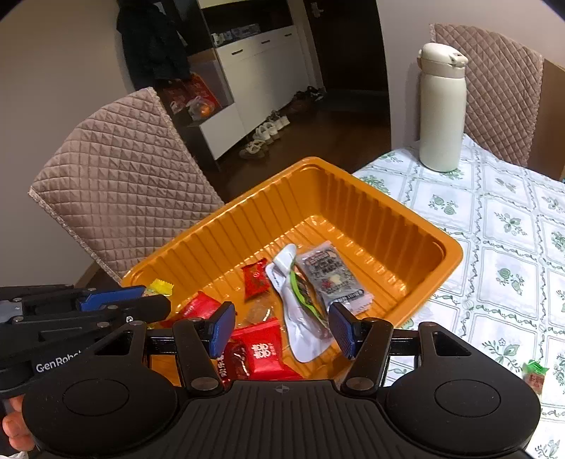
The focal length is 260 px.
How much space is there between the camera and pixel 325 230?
31.3 cm

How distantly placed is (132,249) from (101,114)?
37.4 cm

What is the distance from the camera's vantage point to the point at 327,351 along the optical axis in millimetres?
218

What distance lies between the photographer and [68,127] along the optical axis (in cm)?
113.1

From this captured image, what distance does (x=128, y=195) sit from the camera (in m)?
0.610

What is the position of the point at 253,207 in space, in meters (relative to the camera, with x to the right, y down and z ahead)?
(-0.032, -0.041, 0.294)

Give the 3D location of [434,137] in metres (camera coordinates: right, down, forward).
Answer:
(0.214, -0.150, 0.305)

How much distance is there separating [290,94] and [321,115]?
1.376 ft

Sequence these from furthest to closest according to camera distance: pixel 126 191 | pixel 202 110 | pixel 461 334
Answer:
pixel 202 110 → pixel 126 191 → pixel 461 334

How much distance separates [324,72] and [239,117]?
1.369m

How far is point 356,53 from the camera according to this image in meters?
2.100

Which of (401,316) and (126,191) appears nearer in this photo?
(401,316)

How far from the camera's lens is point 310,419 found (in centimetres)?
4.6

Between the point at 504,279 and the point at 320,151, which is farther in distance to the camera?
the point at 320,151

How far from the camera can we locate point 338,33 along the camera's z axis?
203.2cm

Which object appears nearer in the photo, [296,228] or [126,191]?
[296,228]

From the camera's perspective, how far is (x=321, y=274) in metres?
0.247

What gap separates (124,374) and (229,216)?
0.788 feet

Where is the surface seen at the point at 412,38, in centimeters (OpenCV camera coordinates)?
(54.4, -85.7, 74.5)

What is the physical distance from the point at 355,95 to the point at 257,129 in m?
1.214

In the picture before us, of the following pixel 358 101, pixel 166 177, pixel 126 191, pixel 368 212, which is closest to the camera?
pixel 368 212

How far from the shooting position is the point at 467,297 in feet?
0.691

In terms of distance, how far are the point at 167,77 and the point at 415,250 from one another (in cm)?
194.4
